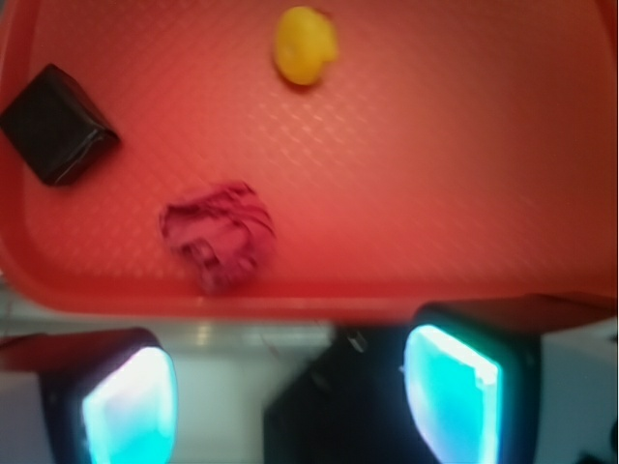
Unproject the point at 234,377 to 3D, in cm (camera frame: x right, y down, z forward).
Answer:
(-3.4, 8.1, 18.1)

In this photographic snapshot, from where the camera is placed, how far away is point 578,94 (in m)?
0.173

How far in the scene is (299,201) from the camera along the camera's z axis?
175 mm

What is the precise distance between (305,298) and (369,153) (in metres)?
0.086

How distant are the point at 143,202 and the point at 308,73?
111 millimetres

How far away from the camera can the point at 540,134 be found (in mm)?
175

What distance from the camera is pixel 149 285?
169 mm

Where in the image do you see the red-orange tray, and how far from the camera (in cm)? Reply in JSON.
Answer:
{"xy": [463, 192], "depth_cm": 17.6}

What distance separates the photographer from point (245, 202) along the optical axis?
5.77 inches

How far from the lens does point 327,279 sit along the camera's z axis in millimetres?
177

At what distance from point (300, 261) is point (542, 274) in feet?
0.472

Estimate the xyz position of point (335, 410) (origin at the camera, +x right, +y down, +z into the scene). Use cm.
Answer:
(2.1, 8.8, 15.9)

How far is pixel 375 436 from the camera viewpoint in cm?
15.7

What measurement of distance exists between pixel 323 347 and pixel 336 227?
0.211 ft

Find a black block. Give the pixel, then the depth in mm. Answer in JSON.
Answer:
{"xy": [57, 123], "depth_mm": 150}

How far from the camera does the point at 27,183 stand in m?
0.170

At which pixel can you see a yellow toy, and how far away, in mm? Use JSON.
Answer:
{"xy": [304, 43], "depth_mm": 148}

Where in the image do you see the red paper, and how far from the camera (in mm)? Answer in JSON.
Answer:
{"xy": [218, 234], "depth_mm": 133}
